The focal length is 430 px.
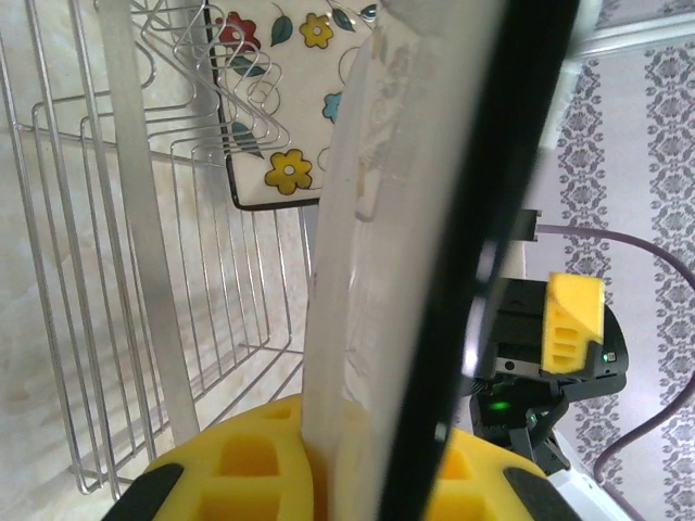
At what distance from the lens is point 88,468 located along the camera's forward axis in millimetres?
261

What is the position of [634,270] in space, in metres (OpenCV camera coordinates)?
(0.477, 0.011, 0.685)

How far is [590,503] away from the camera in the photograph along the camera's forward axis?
1.189ft

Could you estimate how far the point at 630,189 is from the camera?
2.214 feet

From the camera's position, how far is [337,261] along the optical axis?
0.251 ft

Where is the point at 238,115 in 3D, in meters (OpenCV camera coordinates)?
(-0.100, -0.146, 0.418)

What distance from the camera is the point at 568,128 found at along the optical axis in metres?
0.691

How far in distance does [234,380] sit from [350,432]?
41.8 centimetres

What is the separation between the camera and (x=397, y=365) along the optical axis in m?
0.056

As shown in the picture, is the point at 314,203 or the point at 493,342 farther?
the point at 314,203

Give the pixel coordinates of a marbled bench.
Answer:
[32, 380]

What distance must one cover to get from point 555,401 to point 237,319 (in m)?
0.322

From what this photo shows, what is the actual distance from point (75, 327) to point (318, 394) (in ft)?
0.812

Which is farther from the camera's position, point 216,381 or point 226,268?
point 226,268

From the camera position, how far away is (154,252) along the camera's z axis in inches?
6.61

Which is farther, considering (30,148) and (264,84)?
(264,84)

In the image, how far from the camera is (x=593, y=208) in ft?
2.279

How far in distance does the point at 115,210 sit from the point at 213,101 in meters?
0.198
